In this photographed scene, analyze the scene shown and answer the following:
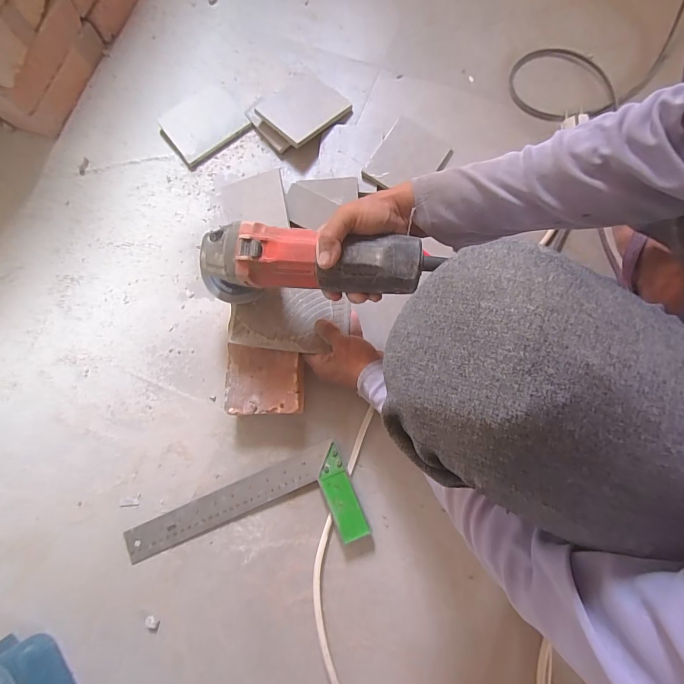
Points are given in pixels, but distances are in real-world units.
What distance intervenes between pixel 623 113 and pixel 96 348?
651 millimetres

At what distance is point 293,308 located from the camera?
49.5cm

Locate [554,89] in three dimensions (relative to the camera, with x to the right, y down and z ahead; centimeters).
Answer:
(33.5, -39.8, 60.6)

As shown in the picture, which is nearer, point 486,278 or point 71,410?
point 486,278

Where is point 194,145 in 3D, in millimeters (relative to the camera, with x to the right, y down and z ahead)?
(-226, -301, 588)

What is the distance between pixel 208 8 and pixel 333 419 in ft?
2.297

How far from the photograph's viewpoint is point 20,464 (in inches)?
20.38

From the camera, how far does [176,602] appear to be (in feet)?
1.602

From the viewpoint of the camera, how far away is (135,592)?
0.493m

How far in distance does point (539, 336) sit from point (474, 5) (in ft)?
2.428

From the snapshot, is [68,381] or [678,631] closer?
[678,631]

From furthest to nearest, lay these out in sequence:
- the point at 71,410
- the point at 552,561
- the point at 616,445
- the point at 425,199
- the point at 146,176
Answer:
the point at 146,176
the point at 71,410
the point at 425,199
the point at 552,561
the point at 616,445

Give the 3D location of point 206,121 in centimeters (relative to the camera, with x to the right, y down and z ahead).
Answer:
(-21.0, -34.2, 59.5)

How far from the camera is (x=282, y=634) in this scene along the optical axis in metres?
0.479

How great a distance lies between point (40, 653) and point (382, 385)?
51.7 cm

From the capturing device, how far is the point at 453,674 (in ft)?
1.493

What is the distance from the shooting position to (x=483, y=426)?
6.11 inches

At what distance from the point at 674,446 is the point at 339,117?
600mm

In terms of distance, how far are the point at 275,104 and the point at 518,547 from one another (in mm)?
638

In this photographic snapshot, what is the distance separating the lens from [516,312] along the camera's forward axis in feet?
0.491

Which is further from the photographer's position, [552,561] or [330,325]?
[330,325]

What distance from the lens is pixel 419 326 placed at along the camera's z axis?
0.182 meters

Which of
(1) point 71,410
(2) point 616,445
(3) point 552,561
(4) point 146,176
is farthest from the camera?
(4) point 146,176
